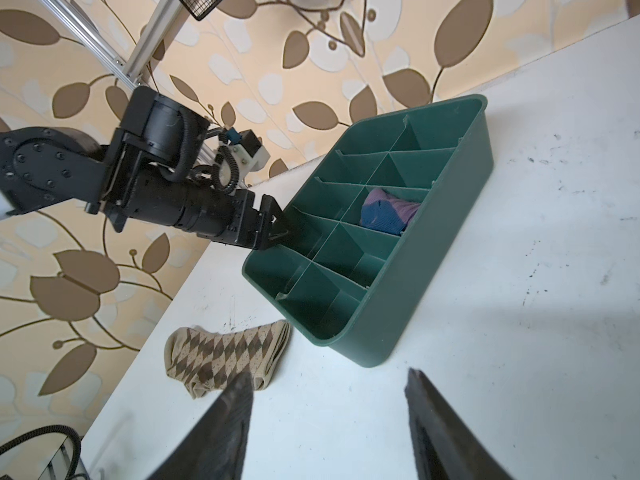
How far is pixel (x=21, y=97) from where the picture was taken? No need to be exact.
=> 61 centimetres
How far is pixel (x=145, y=101) from where the picture was taken? No need to be exact.
=> 26 centimetres
How far is pixel (x=443, y=431) from where the picture was taken? No need to be exact.
=> 6 centimetres
How far is pixel (x=63, y=252) from where the picture was taken? No need to be exact.
=> 64 centimetres
How far is pixel (x=493, y=430) from where the picture was taken? No need to be exact.
=> 19 centimetres
How far is pixel (x=113, y=63) from where the picture was taken? No need to be exact.
=> 73 centimetres
Estimate, in the real 3D scene, the distance from pixel (x=597, y=136) to pixel (x=63, y=252). No need to be exact.
=> 96 centimetres
What distance is pixel (x=597, y=136) from the camera at? No need to be exact.
=> 27 centimetres
